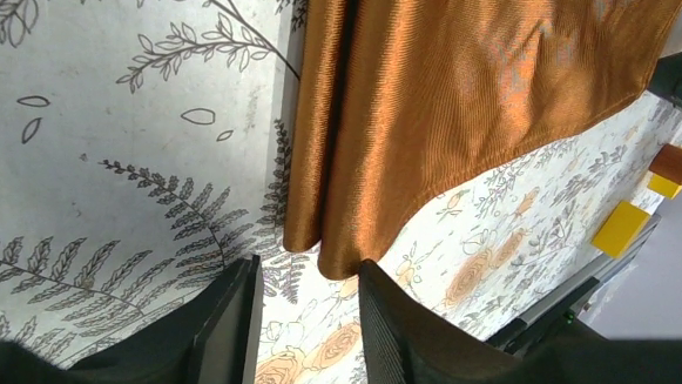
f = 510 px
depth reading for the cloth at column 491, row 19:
16.1cm
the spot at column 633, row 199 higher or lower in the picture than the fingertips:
higher
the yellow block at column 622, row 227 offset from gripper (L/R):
29.0cm right
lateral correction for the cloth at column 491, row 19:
5.9cm right
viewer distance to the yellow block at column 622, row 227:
46.5cm
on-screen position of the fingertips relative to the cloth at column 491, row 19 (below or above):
below
